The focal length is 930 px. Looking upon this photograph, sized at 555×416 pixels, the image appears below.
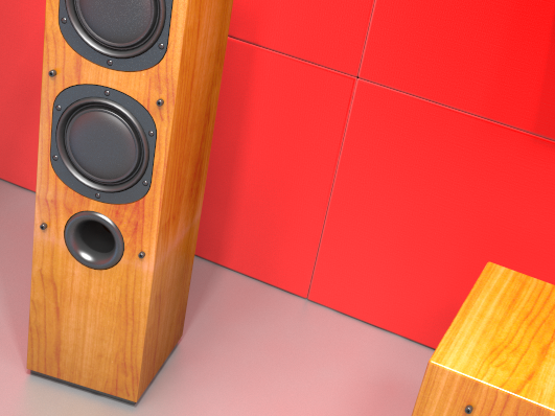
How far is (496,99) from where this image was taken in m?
1.68

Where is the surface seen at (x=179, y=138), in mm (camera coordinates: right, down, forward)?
(-146, -103, 1398)

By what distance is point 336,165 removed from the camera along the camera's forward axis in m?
1.86

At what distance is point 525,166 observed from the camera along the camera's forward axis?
5.56 feet

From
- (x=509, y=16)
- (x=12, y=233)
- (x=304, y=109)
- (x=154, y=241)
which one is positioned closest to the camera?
(x=154, y=241)

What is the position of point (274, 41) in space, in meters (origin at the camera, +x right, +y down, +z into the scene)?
(-0.01, -0.32, 1.82)

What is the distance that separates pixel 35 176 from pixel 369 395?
97 centimetres

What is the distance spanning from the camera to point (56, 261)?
1.49 metres

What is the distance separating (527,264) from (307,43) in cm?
59

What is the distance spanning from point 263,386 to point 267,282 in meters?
0.37

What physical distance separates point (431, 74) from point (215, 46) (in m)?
0.45

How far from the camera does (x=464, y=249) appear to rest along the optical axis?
1.80 meters

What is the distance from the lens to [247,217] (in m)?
1.98

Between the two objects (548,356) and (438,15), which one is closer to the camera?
(548,356)

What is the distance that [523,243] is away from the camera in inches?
68.6

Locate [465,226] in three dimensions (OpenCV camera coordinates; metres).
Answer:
(0.36, 0.04, 1.78)

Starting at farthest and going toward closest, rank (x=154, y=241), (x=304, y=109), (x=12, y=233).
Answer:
(x=12, y=233) → (x=304, y=109) → (x=154, y=241)

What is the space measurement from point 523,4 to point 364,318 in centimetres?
71

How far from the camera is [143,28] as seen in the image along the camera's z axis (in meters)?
1.30

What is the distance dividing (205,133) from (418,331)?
67cm

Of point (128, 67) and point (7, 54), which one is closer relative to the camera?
point (128, 67)

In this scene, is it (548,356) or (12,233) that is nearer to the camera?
(548,356)

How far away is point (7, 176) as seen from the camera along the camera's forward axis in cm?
223
